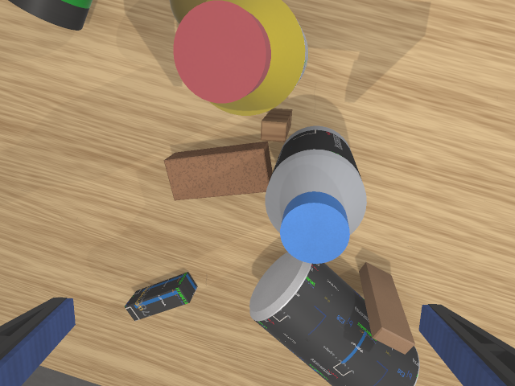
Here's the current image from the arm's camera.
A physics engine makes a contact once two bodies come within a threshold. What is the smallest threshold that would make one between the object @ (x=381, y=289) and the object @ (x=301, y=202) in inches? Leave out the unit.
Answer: 3
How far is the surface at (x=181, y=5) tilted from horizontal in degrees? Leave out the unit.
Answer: 29
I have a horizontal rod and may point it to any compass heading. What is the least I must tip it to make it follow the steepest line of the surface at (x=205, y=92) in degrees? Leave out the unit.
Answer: 0
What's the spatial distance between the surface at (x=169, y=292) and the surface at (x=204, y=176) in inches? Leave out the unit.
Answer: 4
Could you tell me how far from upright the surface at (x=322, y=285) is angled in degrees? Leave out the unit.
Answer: 28
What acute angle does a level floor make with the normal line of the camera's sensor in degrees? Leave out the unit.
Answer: 66
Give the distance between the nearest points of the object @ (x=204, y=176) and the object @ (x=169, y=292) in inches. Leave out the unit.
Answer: 3
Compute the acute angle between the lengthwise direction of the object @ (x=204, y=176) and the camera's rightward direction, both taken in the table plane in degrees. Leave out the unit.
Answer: 9
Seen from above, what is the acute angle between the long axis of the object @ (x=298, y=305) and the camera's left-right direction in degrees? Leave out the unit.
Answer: 42
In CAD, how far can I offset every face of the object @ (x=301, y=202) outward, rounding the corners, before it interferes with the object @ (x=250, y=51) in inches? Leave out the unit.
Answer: 1
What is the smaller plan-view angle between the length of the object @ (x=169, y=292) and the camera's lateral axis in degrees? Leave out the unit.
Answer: 27
